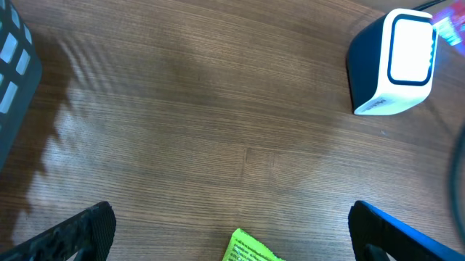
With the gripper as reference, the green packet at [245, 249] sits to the right.
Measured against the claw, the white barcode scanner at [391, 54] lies right.
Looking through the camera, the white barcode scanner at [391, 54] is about 290 millimeters away.
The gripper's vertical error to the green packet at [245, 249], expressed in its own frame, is 163 millimeters down.
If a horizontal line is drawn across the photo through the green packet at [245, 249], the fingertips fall above it.
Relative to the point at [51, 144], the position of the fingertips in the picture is lower.
